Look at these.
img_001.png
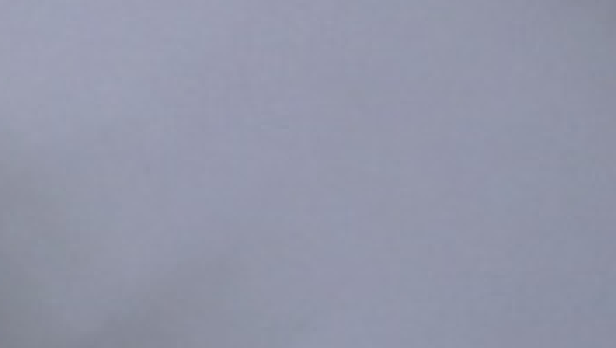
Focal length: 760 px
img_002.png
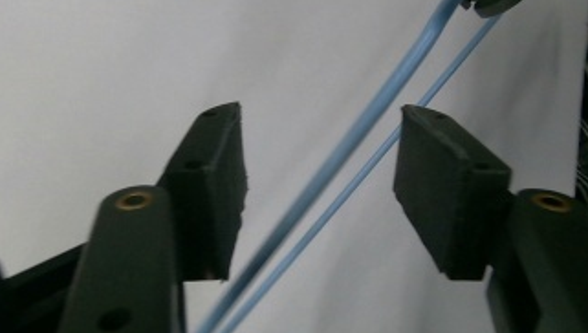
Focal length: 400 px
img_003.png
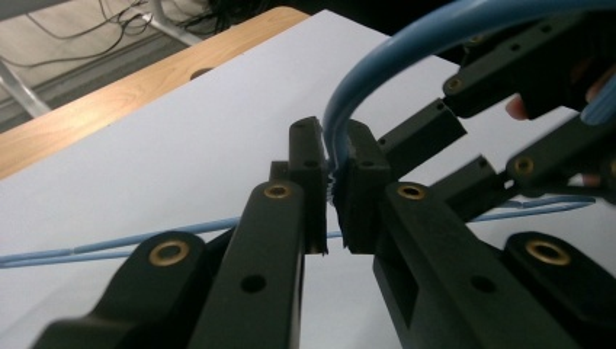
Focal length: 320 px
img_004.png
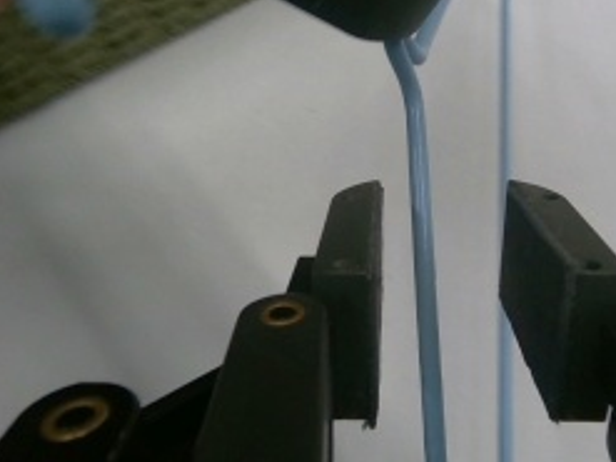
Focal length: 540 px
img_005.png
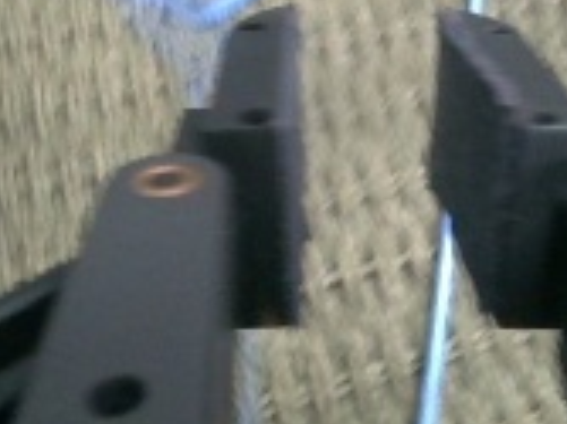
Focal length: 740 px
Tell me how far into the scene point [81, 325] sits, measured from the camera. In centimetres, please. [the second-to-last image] 25.8
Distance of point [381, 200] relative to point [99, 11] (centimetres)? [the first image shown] 14.9
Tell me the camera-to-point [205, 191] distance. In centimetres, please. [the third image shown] 29.8
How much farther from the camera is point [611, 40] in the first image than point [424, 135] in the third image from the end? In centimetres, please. 25.7
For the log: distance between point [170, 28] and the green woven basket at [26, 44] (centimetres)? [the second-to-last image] 7.1
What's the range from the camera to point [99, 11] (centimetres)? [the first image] 33.0
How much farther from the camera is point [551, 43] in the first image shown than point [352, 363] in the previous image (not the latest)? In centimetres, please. 29.8
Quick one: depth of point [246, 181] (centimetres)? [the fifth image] 8.7
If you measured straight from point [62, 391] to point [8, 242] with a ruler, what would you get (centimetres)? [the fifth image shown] 15.9
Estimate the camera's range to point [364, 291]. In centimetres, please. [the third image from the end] 24.5
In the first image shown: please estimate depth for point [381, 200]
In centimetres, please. 29.6
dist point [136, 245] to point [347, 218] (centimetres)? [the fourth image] 19.4
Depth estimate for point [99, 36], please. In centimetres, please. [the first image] 32.1
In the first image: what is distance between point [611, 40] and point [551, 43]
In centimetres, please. 3.5
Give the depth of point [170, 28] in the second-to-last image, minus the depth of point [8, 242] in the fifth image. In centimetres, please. 11.0
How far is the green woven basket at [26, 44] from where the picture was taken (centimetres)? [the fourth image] 28.4
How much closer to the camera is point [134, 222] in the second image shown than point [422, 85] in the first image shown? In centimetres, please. 26.9
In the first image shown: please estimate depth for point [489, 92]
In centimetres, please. 34.8
